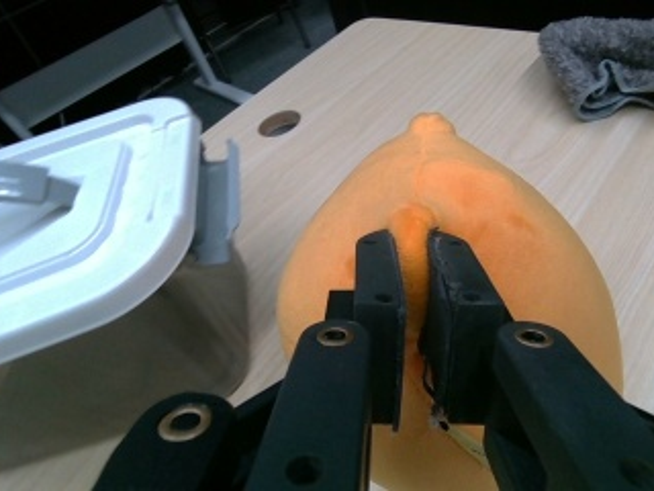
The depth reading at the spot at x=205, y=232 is 22.8 cm.
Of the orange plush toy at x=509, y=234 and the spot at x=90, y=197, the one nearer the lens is the orange plush toy at x=509, y=234.
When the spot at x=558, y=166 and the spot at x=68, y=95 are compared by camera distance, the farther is the spot at x=68, y=95.
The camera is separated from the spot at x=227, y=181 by 25.2 cm.
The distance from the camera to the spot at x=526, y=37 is 47.4 cm.
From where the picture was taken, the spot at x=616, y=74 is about 34.6 cm away.
